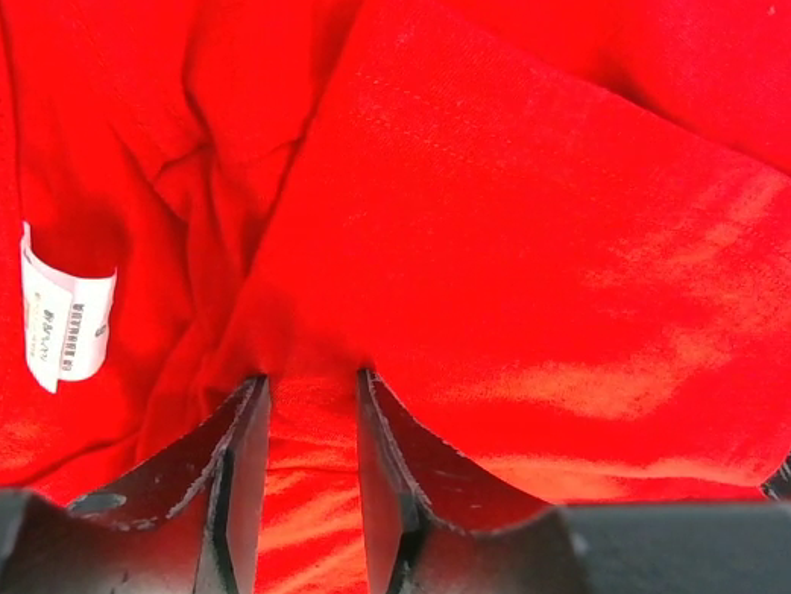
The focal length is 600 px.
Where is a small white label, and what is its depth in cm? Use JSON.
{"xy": [66, 306], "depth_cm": 11.2}
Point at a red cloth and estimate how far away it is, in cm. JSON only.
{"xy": [486, 176], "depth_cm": 12.7}
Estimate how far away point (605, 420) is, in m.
0.17
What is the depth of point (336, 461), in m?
0.16
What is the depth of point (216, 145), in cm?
11.4
